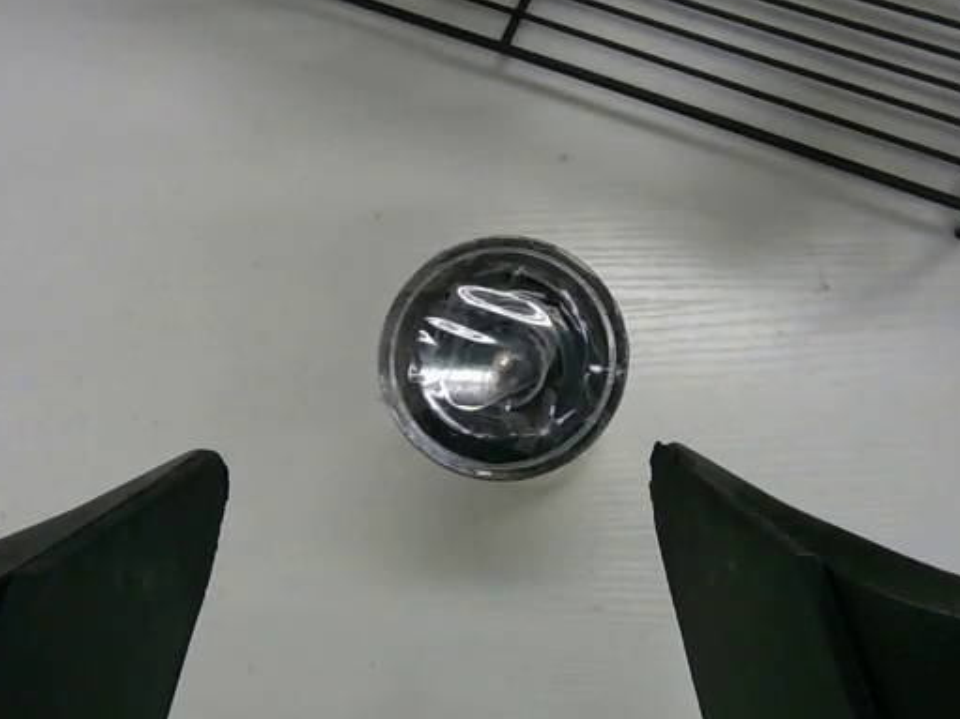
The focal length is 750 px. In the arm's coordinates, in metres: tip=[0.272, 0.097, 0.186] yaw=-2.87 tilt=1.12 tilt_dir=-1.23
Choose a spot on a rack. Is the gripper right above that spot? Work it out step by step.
Rack: at (878, 42)
Going straight down, the gripper lands at: (461, 478)
Offset right in the image ≈ 0.170 m
Offset up in the image ≈ 0.199 m
Image right, in the arm's axes = (cos(yaw), sin(yaw)) = (cos(-2.87), sin(-2.87)) = (-0.963, -0.268)
Image up, in the arm's axes = (-sin(yaw), cos(yaw)) = (0.268, -0.963)
Move = offset right × image right + offset up × image up = 0.170 × (-0.963, -0.268) + 0.199 × (0.268, -0.963) = (-0.110, -0.237) m
Target = tip + move = (0.272, 0.097) + (-0.110, -0.237) = (0.162, -0.140) m
Length of the move = √((-0.110)² + (-0.237)²) = 0.261 m
Lined up (within 0.02 m)? 0.261 ≥ 0.02, so no
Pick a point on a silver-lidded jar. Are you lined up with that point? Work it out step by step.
Silver-lidded jar: at (502, 346)
Going straight down, the gripper lands at: (461, 478)
Offset right in the image ≈ 0.011 m
Offset up in the image ≈ 0.031 m
Image right, in the arm's axes = (cos(yaw), sin(yaw)) = (cos(-2.87), sin(-2.87)) = (-0.963, -0.268)
Image up, in the arm's axes = (-sin(yaw), cos(yaw)) = (0.268, -0.963)
Move = offset right × image right + offset up × image up = 0.011 × (-0.963, -0.268) + 0.031 × (0.268, -0.963) = (-0.002, -0.033) m
Target = tip + move = (0.272, 0.097) + (-0.002, -0.033) = (0.270, 0.064) m
Length of the move = √((-0.002)² + (-0.033)²) = 0.033 m
Lined up (within 0.02 m)? 0.033 ≥ 0.02, so no
